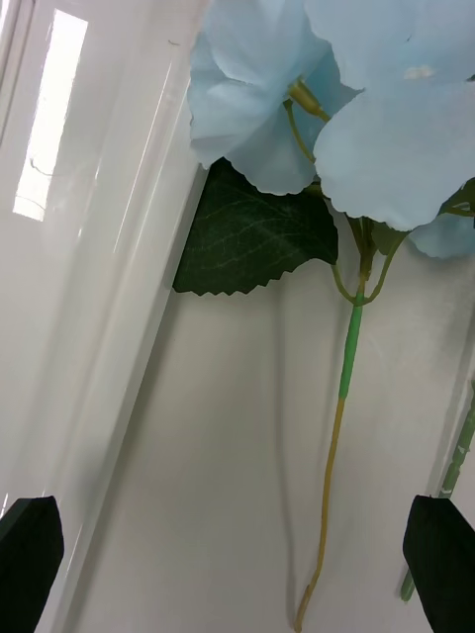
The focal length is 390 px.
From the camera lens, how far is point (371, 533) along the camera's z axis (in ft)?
0.724

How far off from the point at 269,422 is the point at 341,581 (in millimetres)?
115

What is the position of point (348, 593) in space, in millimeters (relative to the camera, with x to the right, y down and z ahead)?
(67, 165, 227)

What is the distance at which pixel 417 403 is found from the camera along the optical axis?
208 millimetres

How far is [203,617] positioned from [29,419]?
0.488 ft

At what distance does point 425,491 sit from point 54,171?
249 mm

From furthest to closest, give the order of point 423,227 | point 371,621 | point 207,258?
point 371,621, point 423,227, point 207,258

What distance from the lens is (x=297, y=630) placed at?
22.4cm

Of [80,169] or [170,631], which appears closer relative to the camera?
[80,169]

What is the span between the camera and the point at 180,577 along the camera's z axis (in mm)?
203

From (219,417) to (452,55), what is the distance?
15.9 cm

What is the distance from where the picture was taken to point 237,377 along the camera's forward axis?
186 millimetres

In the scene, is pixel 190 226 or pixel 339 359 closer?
pixel 190 226

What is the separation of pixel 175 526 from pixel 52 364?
104mm

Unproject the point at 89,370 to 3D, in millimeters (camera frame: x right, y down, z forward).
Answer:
(-62, 23, 164)

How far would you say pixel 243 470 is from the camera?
7.75 inches

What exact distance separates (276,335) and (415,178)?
0.371 ft

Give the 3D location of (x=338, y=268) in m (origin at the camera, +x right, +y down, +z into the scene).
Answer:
(0.049, -0.023, 0.184)

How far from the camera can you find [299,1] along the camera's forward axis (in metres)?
0.079

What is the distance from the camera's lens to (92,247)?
0.156 metres

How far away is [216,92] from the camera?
0.302 ft

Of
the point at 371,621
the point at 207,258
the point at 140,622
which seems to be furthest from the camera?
the point at 371,621

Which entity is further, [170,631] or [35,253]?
[170,631]
